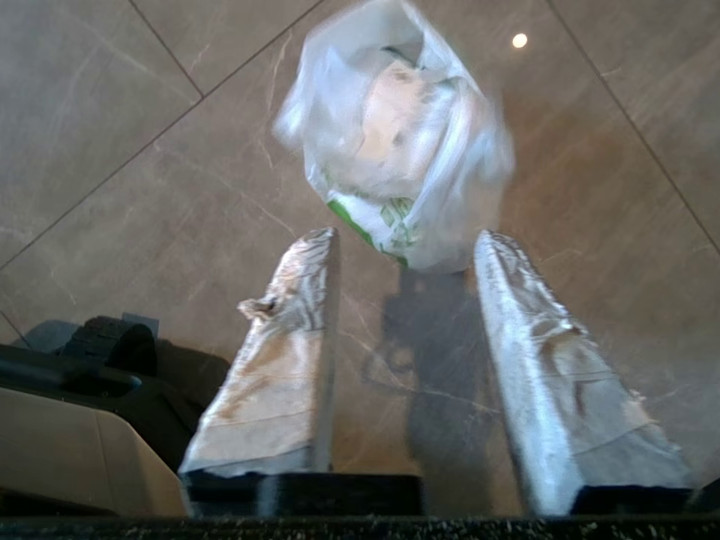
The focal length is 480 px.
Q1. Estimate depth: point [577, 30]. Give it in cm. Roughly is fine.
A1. 59 cm

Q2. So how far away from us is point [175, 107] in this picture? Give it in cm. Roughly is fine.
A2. 63 cm

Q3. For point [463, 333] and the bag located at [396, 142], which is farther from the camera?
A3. Point [463, 333]

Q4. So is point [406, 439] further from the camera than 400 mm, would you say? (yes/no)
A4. Yes

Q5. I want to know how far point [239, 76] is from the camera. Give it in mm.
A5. 622 mm

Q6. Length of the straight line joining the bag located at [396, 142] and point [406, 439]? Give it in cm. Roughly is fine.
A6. 42 cm

